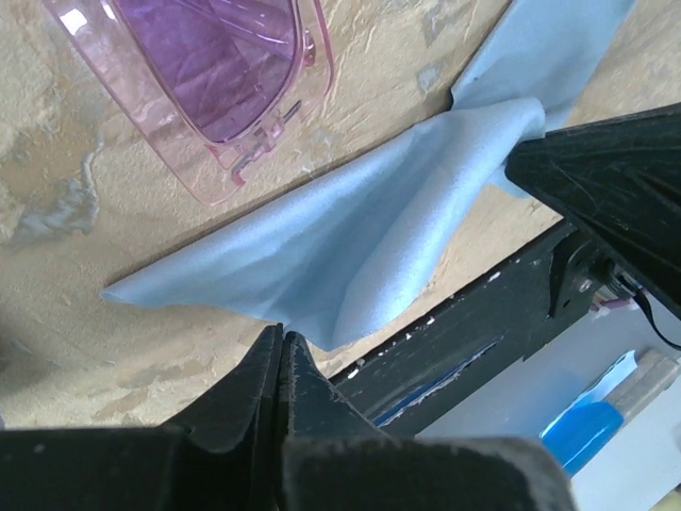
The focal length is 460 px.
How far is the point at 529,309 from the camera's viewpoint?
28.9 cm

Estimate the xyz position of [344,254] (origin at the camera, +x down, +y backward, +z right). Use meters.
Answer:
(0.000, -0.154, 0.001)

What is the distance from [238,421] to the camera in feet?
0.246

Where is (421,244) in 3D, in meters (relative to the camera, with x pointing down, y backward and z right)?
(-0.003, -0.141, 0.024)

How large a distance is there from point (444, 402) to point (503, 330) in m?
0.060

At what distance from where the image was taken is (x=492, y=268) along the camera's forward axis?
0.804 feet

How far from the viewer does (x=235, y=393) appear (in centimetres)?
8.9

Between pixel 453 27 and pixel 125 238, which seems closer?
pixel 125 238

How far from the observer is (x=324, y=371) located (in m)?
0.211

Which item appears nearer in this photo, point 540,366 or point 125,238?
point 125,238

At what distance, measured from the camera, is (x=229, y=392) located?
0.089m

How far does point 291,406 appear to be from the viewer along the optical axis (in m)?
0.083

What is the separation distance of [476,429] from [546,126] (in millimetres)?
274

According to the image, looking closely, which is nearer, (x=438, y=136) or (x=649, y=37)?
(x=438, y=136)

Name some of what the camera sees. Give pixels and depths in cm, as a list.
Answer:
- pink sunglasses (213,75): 10.5 cm
- light blue cloth (361,234): 15.2 cm

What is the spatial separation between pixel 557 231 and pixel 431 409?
0.131 metres

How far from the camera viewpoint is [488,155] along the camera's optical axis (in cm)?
14.4

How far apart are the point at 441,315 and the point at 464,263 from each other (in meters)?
0.030
